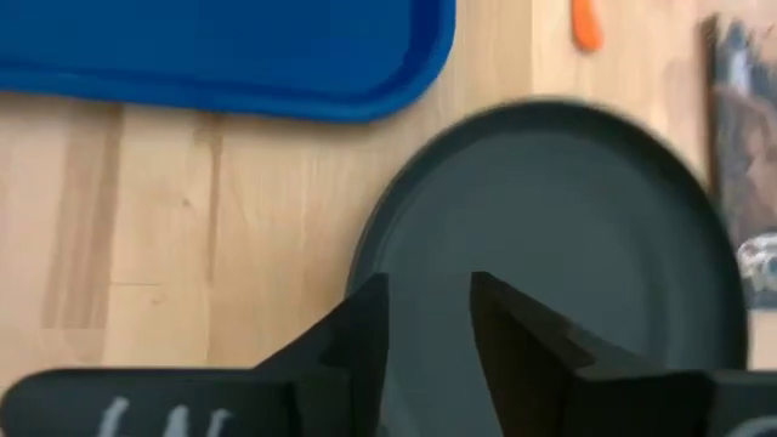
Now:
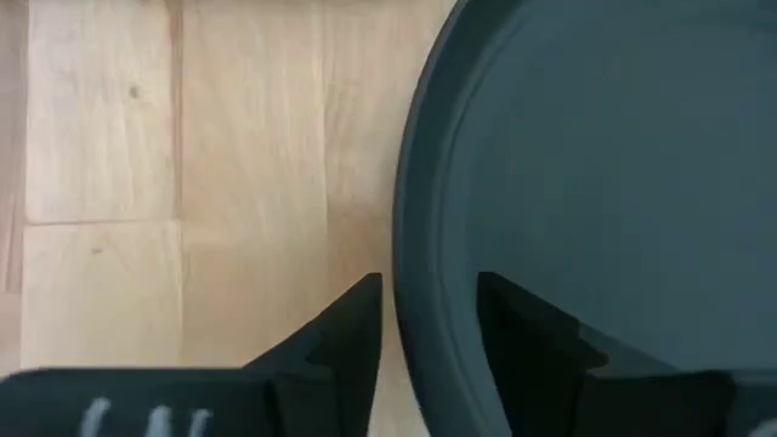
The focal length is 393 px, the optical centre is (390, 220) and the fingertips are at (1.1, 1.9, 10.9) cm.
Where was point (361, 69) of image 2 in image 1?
[332, 194]
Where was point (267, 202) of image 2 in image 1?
[265, 276]
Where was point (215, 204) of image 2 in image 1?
[233, 277]
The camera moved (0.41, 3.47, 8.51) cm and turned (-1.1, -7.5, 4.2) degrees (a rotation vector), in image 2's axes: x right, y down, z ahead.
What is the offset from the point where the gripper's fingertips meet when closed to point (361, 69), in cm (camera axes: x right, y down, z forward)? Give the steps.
Same point in image 1: (332, 194)
Lens distortion: small
Without the rotation = (332, 194) rotated by (1.1, 7.5, -4.2) degrees = (382, 189)
Shift in y = 189 - 69 = 120 px
Pixels from centre = 189 - 220 = -31 px
Depth = (focal length * move down - pixels from centre * move ahead) / shift = (393 * 3.47 - (-31) * 8.51) / 120 = (1363.71 - (-263.81)) / 120 = 1627.52 / 120 = 13.6 cm
Right of the camera = (x - centre x) * depth / focal length = (361 - 390) * 13.6 / 393 = -1.0 cm
Down from the camera = (y - centre y) * depth / focal length = (69 - 220) * 13.6 / 393 = -5.2 cm
Offset = (right, down, depth) - fingertips = (-1.0, -5.2, 13.6) - (1.1, 1.9, 10.9) = (-2.1, -7.1, 2.7) cm
Between the fingers? no
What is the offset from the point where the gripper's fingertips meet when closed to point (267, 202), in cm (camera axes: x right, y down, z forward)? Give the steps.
Same point in image 1: (265, 276)
Lens distortion: small
Without the rotation = (265, 276) rotated by (1.1, 7.5, -4.2) degrees = (324, 274)
Shift in y = 274 - 202 = 72 px
Pixels from centre = 274 - 220 = 54 px
Depth = (focal length * move down - pixels from centre * move ahead) / shift = (393 * 3.47 - 54 * 8.51) / 72 = (1363.71 - 459.54) / 72 = 904.17 / 72 = 12.6 cm
Right of the camera = (x - centre x) * depth / focal length = (267 - 390) * 12.6 / 393 = -3.9 cm
Down from the camera = (y - centre y) * depth / focal length = (202 - 220) * 12.6 / 393 = -0.6 cm
Offset = (right, down, depth) - fingertips = (-3.9, -0.6, 12.6) - (1.1, 1.9, 10.9) = (-5.0, -2.5, 1.7) cm
Between the fingers? no
